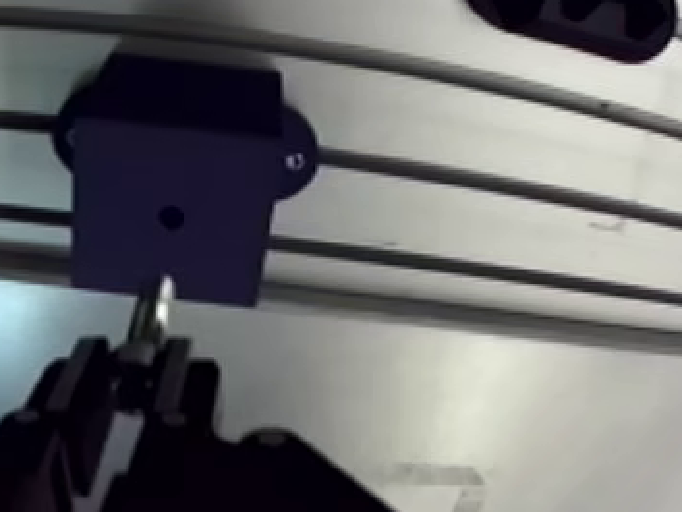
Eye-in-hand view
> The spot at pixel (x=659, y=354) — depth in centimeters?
41.7 cm
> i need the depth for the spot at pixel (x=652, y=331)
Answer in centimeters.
42.2 cm
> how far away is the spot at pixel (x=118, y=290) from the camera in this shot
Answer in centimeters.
28.2 cm
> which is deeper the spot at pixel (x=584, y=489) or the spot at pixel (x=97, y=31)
the spot at pixel (x=584, y=489)
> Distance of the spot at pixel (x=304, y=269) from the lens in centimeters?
37.4 cm
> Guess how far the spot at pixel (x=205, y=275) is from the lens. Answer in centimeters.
28.2 cm
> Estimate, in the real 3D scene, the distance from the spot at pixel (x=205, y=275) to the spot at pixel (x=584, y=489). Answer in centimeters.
34.1 cm
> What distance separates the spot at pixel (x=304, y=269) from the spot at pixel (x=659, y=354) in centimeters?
22.3 cm
